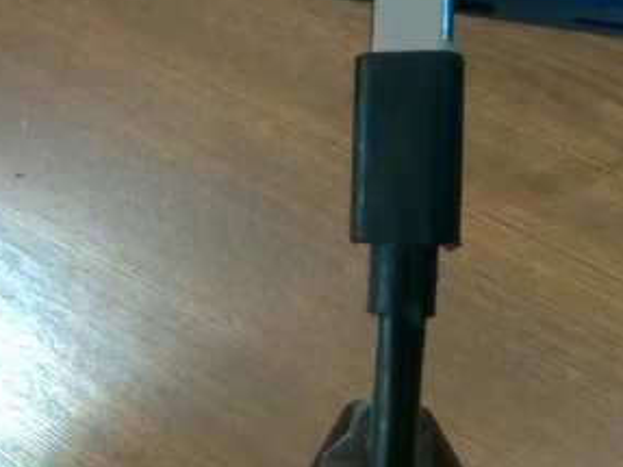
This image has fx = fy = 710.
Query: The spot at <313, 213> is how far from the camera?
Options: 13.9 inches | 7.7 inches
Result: 13.9 inches
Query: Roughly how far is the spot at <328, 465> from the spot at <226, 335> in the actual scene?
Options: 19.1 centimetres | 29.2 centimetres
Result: 29.2 centimetres
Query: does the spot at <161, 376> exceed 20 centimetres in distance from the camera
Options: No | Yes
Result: Yes
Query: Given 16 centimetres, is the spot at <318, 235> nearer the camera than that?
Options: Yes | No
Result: No
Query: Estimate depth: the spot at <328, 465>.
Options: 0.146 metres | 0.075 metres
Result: 0.075 metres
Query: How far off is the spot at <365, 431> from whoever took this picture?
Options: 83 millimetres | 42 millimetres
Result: 83 millimetres
